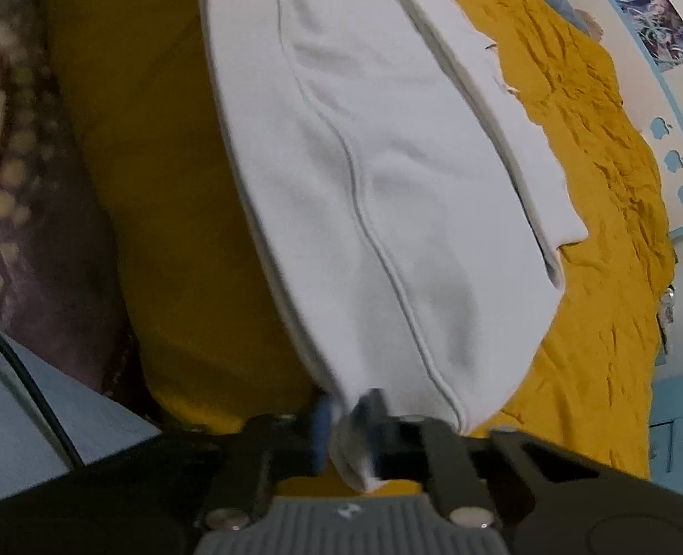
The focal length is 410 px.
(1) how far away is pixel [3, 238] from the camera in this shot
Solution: ~17.3 cm
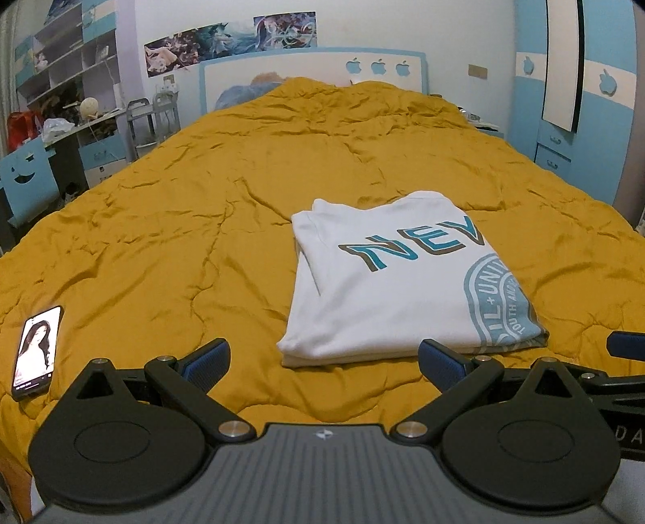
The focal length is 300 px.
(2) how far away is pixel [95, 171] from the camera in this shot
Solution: ~162.8 cm
